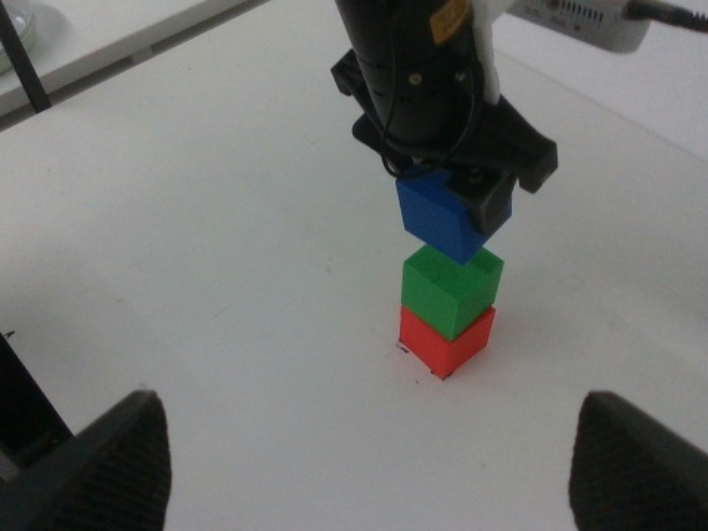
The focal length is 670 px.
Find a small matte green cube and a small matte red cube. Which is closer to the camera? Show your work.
Small matte green cube: pixel (447, 292), depth ≈ 43.7 cm
Small matte red cube: pixel (444, 354), depth ≈ 48.9 cm
Comparison: 43.7 < 48.9
Answer: small matte green cube
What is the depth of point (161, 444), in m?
0.112
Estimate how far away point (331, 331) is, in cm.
55.0
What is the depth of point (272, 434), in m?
0.497
